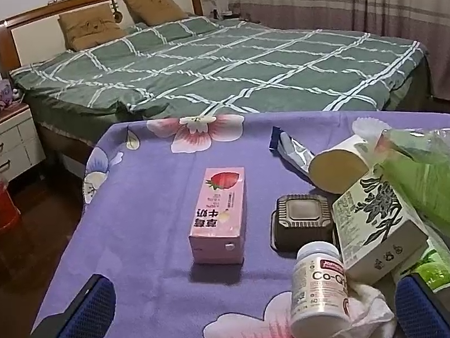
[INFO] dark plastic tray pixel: x=302, y=222
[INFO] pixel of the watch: no watch visible
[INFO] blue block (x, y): not visible
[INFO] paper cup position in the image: x=337, y=172
